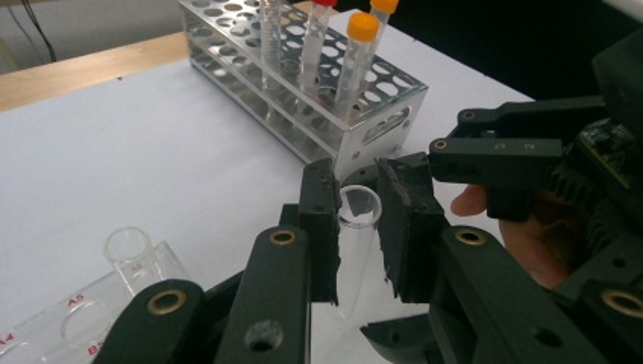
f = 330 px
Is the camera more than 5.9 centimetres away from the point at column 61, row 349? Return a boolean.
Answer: true
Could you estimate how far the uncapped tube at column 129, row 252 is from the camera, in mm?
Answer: 117 millimetres
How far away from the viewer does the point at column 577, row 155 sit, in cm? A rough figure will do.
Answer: 12 centimetres
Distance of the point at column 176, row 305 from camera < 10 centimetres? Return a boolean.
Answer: true
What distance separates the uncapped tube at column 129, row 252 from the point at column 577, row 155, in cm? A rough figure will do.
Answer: 17 centimetres
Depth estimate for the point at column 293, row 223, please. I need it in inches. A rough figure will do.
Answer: 3 inches
